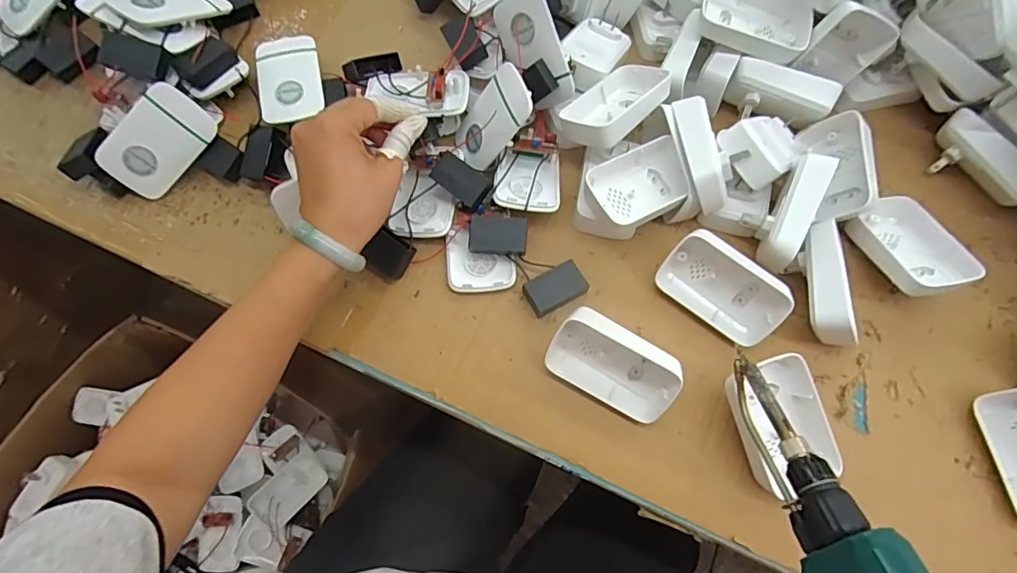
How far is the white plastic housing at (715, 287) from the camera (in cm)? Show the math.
Edges: (670, 251), (778, 327)
Real size ≈ 10.7 cm
Size in the image = √((778 - 670)² + (327 - 251)²) = 132 px
Focal length ≈ 510 px
Depth = focal length · real size / size in the image = 510 · 10.7 / 132 = 41.3 cm
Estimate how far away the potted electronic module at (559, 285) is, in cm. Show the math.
Edges: (528, 302), (581, 273)
Real size ≈ 5.1 cm
Size in the image = √((581 - 528)² + (302 - 273)²) = 60 px
Depth = focal length · real size / size in the image = 510 · 5.1 / 60 = 43.4 cm
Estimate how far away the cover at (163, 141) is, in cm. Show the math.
Edges: (191, 99), (121, 183)
Real size ≈ 9.7 cm
Size in the image = √((191 - 121)² + (183 - 99)²) = 109 px
Depth = focal length · real size / size in the image = 510 · 9.7 / 109 = 45.4 cm
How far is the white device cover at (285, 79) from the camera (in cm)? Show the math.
Edges: (282, 37), (294, 122)
Real size ≈ 8.2 cm
Size in the image = √((294 - 282)² + (122 - 37)²) = 86 px
Depth = focal length · real size / size in the image = 510 · 8.2 / 86 = 48.6 cm
